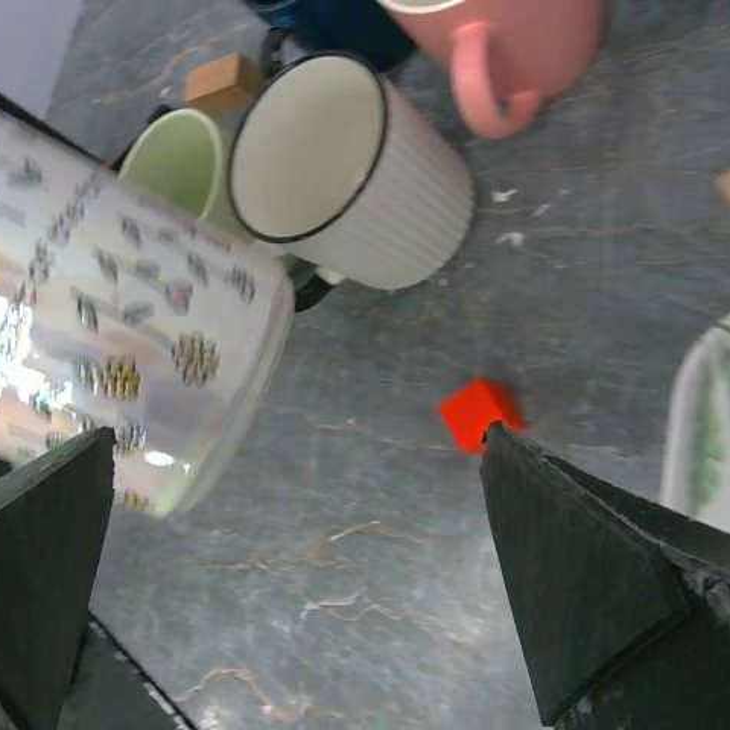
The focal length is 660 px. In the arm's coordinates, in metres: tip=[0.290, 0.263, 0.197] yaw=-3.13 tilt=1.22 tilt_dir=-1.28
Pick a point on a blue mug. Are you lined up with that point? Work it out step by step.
Blue mug: pixel (376, 37)
Spot straight below the gripper: (548, 484)
Gap right in the picture ≈ -0.060 m
Gap up in the picture ≈ 0.243 m
Picture right, in the arm's axes = (cos(yaw), sin(yaw)) = (cos(-3.13), sin(-3.13)) = (-1.000, -0.012)
Picture up, in the arm's axes = (-sin(yaw), cos(yaw)) = (0.012, -1.000)
Move = gap right · picture right + gap up · picture up = -0.060 · (-1.000, -0.012) + 0.243 · (0.012, -1.000) = (0.063, -0.242) m
New position = tip + move = (0.290, 0.263) + (0.063, -0.242) = (0.353, 0.021) m
Length of the move = √(0.063² + (-0.242)²) = 0.250 m
Lined up (within 0.02 m)? 0.250 ≥ 0.02, so no
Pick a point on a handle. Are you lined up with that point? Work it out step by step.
Handle: pixel (493, 122)
Spot straight below the gripper: (548, 484)
Gap right in the picture ≈ 0.014 m (measured in the arm's xy plane; from this camera angle, the point appears left of the landing spot)
Gap up in the picture ≈ 0.138 m
Picture right, in the arm's axes = (cos(yaw), sin(yaw)) = (cos(-3.13), sin(-3.13)) = (-1.000, -0.012)
Picture up, in the arm's axes = (-sin(yaw), cos(yaw)) = (0.012, -1.000)
Move = gap right · picture right + gap up · picture up = 0.014 · (-1.000, -0.012) + 0.138 · (0.012, -1.000) = (-0.012, -0.138) m
New position = tip + move = (0.290, 0.263) + (-0.012, -0.138) = (0.278, 0.125) m
Length of the move = √((-0.012)² + (-0.138)²) = 0.139 m
Lined up (within 0.02 m)? 0.139 ≥ 0.02, so no
